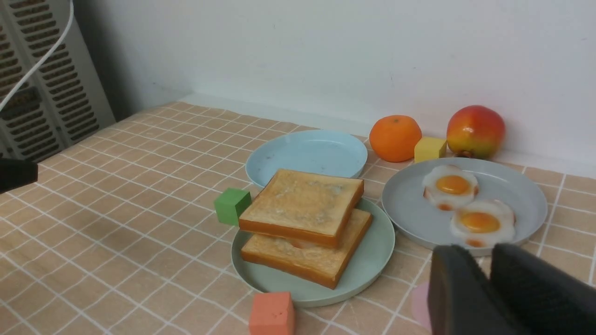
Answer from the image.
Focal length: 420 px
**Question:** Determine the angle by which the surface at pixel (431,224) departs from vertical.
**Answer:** Approximately 89 deg.

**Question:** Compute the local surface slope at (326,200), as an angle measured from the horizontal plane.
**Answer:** Approximately 4 deg.

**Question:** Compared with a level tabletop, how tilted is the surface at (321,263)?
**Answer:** Approximately 1 deg.

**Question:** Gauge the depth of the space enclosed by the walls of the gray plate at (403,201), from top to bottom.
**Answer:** Approximately 1.6 centimeters.

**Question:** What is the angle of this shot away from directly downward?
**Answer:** Approximately 59 deg.

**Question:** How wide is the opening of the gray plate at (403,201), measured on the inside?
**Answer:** Approximately 17.4 centimeters.

